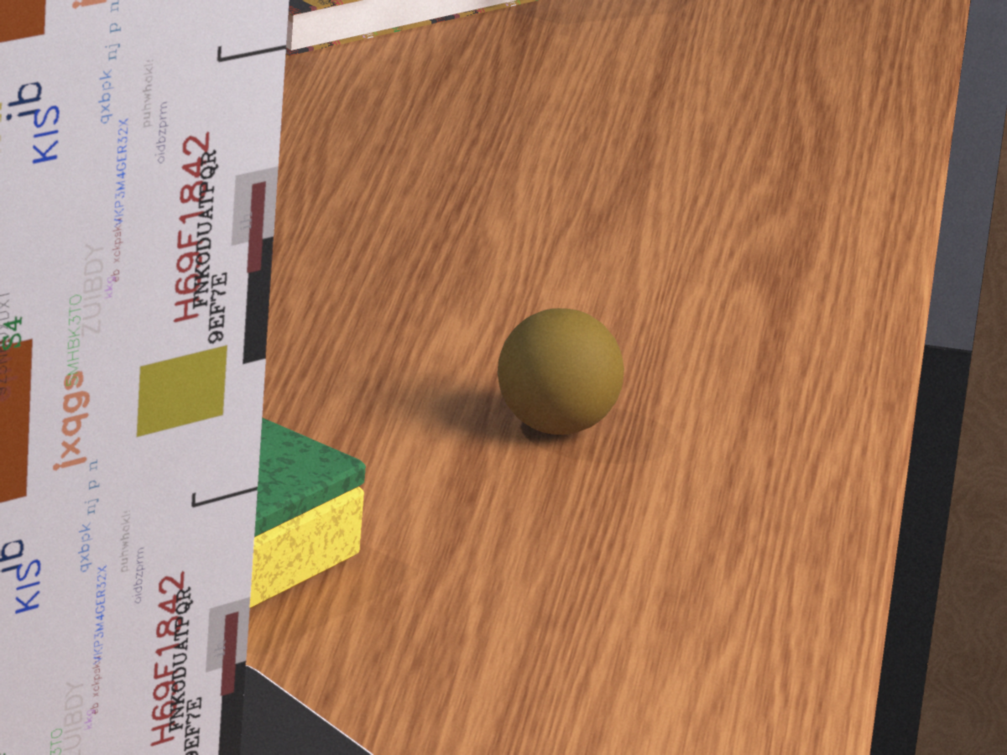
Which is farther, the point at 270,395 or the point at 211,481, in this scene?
the point at 270,395

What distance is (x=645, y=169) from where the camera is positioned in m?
1.27

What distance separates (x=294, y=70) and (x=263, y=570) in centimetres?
34.3

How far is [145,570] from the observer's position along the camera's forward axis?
2.412 ft

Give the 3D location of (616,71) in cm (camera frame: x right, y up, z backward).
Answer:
(3.5, 9.5, -133.9)

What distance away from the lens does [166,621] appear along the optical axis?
74.3 cm

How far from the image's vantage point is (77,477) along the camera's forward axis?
28.24 inches

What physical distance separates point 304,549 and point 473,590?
0.139ft

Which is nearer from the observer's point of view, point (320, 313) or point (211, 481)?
point (211, 481)

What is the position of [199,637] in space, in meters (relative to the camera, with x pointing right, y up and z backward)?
(-0.053, -0.045, -0.749)

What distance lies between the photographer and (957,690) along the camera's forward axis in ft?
8.41

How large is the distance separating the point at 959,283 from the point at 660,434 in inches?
87.62

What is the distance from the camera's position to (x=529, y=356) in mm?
1089

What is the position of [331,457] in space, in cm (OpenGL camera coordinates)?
(-4.1, -1.9, -102.6)

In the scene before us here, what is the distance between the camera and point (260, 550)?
3.285ft

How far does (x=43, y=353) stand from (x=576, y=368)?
0.40 meters

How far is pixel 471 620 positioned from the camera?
3.324ft

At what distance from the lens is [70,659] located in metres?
0.73

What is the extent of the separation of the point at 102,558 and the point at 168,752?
45 millimetres

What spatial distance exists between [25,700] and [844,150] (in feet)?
1.99
